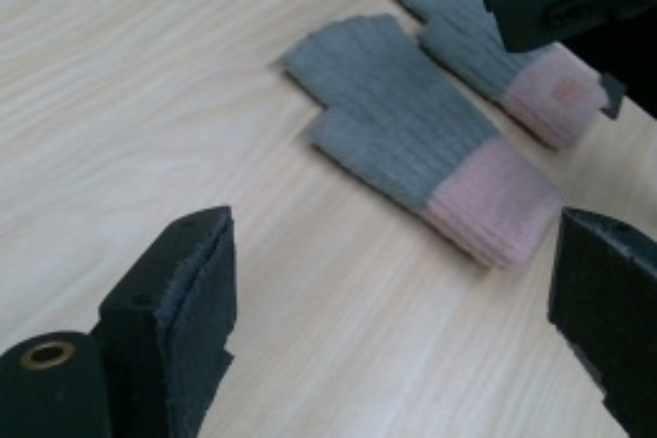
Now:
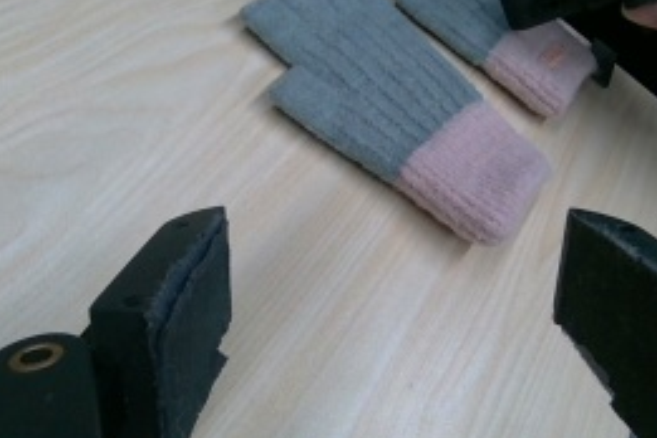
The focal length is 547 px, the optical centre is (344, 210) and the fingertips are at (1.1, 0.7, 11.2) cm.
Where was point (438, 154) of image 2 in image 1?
[460, 187]
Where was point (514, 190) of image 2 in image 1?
[530, 220]
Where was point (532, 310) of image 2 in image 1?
[547, 330]
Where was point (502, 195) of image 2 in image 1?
[518, 224]
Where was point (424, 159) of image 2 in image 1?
[447, 192]
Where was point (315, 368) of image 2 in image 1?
[353, 382]
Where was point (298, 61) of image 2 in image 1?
[333, 102]
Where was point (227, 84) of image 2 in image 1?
[270, 124]
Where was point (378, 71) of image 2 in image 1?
[405, 110]
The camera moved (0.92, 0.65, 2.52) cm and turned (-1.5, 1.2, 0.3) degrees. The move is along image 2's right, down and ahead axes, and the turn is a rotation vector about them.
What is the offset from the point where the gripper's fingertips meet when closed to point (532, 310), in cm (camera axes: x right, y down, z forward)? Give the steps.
Same point in image 1: (547, 330)
Lens distortion: small
Corrected for the turn = (547, 330) rotated by (1.5, -1.2, -0.3) degrees = (534, 313)
Parallax in y = 313 - 310 = 3 px, too small to triangulate
Depth ≈ 23.9 cm
Right of the camera = (x - centre x) * depth / focal length = (532 - 344) * 23.9 / 547 = 8.2 cm
Down from the camera = (y - centre y) * depth / focal length = (310 - 210) * 23.9 / 547 = 4.4 cm
Offset = (right, down, depth) - fingertips = (8.2, 4.4, 23.9) - (1.1, 0.7, 11.2) = (7.1, 3.7, 12.7) cm
Between the fingers? no
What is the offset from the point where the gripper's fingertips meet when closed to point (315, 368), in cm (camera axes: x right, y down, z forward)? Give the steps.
Same point in image 1: (353, 382)
Lens distortion: small
Corrected for the turn = (353, 382) rotated by (1.5, -1.2, -0.3) degrees = (342, 366)
Parallax in x = 342 - 315 = 27 px
Pixels from centre = 342 - 344 = -2 px
Depth = (focal length * move right - pixels from centre * move ahead) / parallax = (547 * 0.92 - (-2) * 2.52) / 27 = (503.24 - (-5.04)) / 27 = 508.28 / 27 = 18.8 cm
Right of the camera = (x - centre x) * depth / focal length = (315 - 344) * 18.8 / 547 = -1.0 cm
Down from the camera = (y - centre y) * depth / focal length = (368 - 210) * 18.8 / 547 = 5.4 cm
Offset = (right, down, depth) - fingertips = (-1.0, 5.4, 18.8) - (1.1, 0.7, 11.2) = (-2.1, 4.7, 7.6) cm
Between the fingers? no
